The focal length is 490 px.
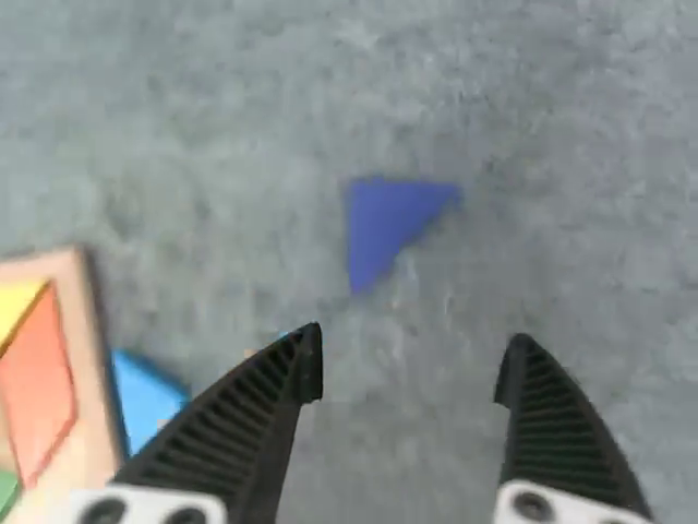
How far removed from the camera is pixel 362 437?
215 millimetres

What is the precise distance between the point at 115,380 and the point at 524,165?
0.197 metres

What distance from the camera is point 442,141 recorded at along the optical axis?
0.218 meters

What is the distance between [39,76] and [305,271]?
5.46 inches

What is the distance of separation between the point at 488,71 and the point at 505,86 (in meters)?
0.010

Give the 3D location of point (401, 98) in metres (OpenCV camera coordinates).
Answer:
(0.026, -0.069, 0.218)

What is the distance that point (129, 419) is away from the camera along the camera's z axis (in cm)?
20.2

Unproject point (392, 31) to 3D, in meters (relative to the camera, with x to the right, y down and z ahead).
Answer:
(0.021, -0.099, 0.218)

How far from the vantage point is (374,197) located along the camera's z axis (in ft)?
0.707

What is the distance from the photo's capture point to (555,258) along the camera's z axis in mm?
220

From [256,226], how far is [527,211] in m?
0.119

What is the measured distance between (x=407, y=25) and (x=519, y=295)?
128 mm

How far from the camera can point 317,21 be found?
21.7 cm

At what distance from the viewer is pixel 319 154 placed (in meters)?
0.215

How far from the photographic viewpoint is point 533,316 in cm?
21.9

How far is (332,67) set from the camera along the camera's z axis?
0.710ft

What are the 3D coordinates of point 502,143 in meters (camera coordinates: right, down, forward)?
(0.070, -0.050, 0.220)

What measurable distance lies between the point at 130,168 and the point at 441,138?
13.4cm
